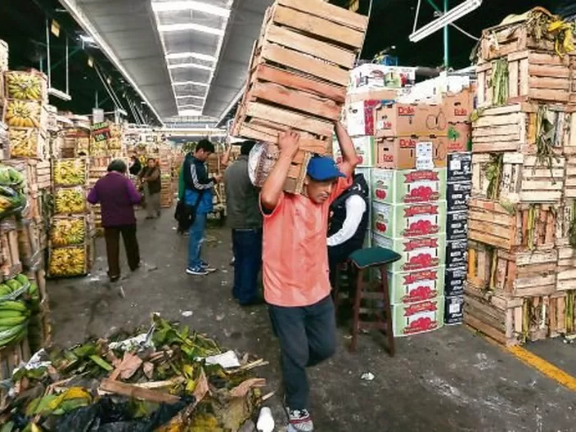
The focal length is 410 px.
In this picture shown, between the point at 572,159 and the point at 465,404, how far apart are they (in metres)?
3.04

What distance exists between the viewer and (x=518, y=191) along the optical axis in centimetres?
451

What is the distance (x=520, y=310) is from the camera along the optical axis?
466 centimetres

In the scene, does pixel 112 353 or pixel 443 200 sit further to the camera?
pixel 443 200

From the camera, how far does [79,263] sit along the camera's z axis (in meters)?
7.48

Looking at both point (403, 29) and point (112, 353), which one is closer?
point (112, 353)

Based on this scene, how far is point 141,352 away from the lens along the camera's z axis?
3.94m

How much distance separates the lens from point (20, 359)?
4.02 metres

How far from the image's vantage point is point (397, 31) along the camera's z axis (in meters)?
12.1

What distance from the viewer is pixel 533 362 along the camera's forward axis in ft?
14.0

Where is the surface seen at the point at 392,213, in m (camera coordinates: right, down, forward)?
(1.23, -0.03, 4.85)

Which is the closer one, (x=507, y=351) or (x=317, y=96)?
(x=317, y=96)

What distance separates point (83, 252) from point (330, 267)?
16.0ft

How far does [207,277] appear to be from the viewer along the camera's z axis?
294 inches

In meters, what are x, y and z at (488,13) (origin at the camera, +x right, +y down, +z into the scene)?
(5.08, -5.12, 10.43)

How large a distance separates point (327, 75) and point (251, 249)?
3.72 metres

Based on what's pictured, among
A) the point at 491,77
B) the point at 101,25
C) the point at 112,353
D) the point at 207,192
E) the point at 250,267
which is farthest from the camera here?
the point at 101,25

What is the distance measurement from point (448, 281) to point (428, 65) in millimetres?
11731

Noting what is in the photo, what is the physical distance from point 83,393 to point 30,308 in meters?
1.44

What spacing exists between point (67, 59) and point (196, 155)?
32.0 feet

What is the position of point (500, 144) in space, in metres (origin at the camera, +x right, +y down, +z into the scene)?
(2.40, -0.81, 4.66)

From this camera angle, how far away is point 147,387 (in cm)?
332

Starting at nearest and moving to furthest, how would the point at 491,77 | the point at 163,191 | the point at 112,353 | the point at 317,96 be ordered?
the point at 317,96 → the point at 112,353 → the point at 491,77 → the point at 163,191
